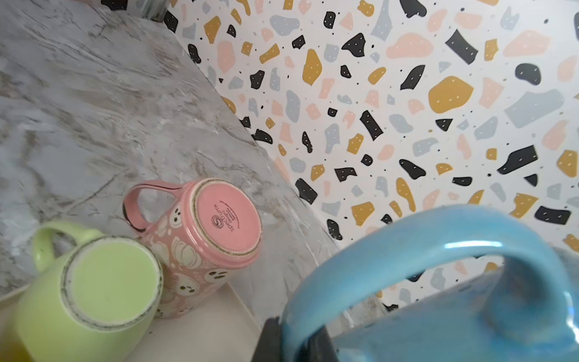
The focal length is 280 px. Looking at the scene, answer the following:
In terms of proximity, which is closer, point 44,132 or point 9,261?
point 9,261

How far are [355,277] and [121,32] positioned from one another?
24.43 inches

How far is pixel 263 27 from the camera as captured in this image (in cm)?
58.3

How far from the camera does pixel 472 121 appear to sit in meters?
0.474

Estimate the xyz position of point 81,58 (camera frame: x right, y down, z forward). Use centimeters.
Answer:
(-30.7, -17.0, 41.9)

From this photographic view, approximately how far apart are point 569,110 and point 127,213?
0.623m

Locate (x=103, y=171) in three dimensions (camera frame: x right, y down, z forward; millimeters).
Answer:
(-220, -12, 339)

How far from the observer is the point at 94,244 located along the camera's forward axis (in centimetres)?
18.4

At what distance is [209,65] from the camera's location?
0.659m

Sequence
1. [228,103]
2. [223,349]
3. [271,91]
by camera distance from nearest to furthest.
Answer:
[223,349] → [271,91] → [228,103]

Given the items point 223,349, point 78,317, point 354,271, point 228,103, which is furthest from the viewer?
point 228,103

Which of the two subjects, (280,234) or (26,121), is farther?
(280,234)

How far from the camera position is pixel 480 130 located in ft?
1.551

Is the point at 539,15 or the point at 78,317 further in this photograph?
the point at 539,15

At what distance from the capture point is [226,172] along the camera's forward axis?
0.491m

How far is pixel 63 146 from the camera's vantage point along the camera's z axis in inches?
12.75

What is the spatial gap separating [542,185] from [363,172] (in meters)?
0.289

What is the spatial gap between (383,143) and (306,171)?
0.569 feet

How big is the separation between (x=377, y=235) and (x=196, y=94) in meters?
0.559

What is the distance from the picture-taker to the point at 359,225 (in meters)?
0.604

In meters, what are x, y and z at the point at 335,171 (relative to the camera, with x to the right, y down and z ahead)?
(0.098, -0.020, 0.596)

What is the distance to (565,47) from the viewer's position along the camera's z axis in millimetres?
404

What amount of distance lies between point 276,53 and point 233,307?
460 millimetres
